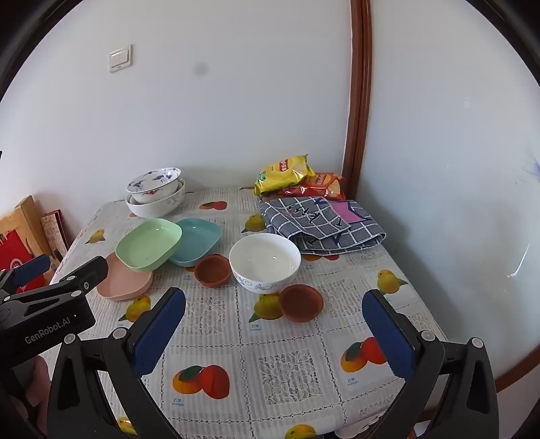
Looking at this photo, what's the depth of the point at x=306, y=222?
About 483 mm.
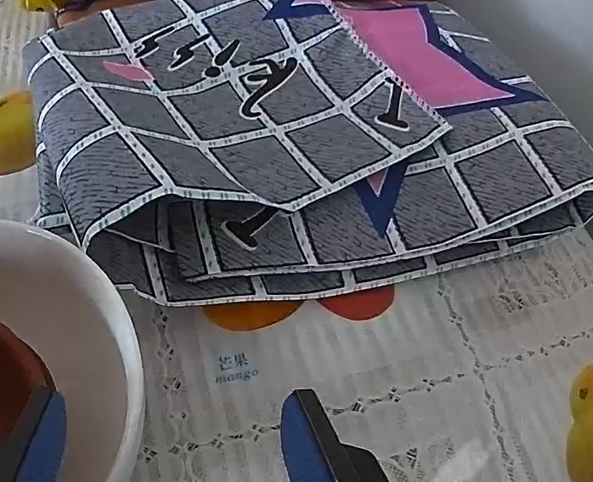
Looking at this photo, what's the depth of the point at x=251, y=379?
About 192 mm.
